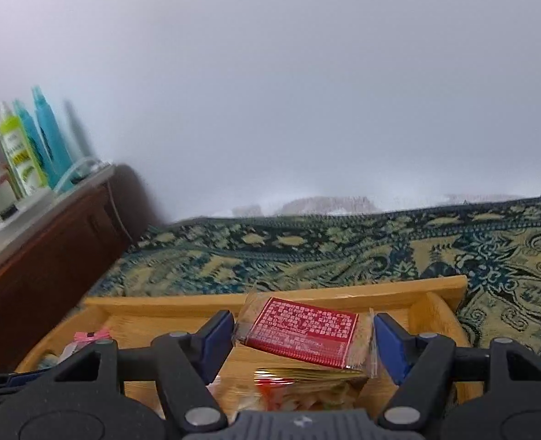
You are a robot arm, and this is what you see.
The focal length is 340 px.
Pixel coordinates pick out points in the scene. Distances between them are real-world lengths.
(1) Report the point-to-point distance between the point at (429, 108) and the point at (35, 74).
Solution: 0.721 meters
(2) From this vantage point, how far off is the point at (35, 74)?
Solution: 0.537 meters
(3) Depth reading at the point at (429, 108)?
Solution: 0.357 meters
